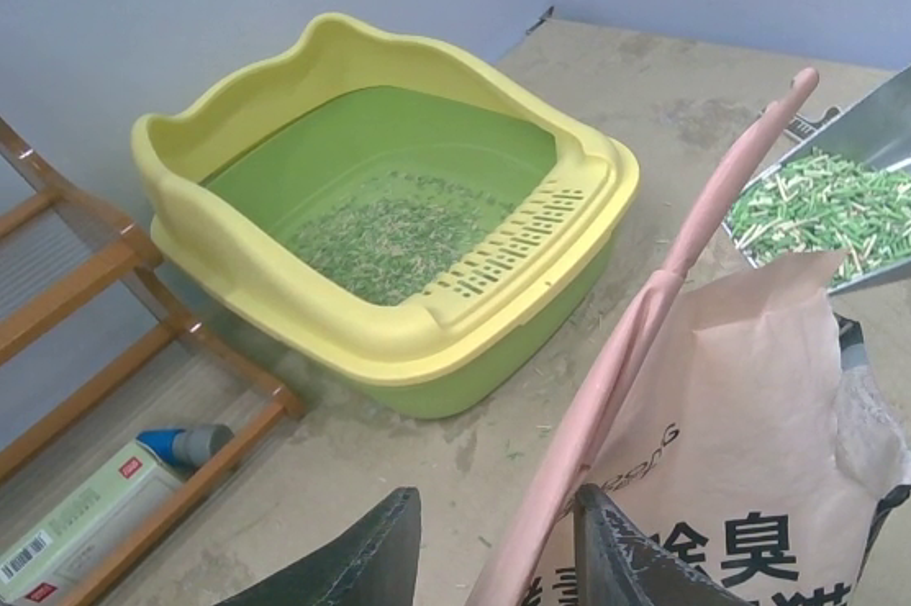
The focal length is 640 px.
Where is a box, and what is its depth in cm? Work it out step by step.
Position in the image: (66, 546)
Edge pixels: (59, 507), (104, 556)
Span in pixels = √((104 − 59)² + (556 − 507)²) = 67 px
Physical span ≈ 4.2 cm
Distance = focal length × physical span / span in pixels = 640 × 4.2 / 67 = 40.1 cm
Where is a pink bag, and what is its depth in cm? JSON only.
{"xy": [713, 403], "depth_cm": 17.2}
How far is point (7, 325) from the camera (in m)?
0.353
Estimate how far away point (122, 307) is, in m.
0.550
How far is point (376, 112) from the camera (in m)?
0.623
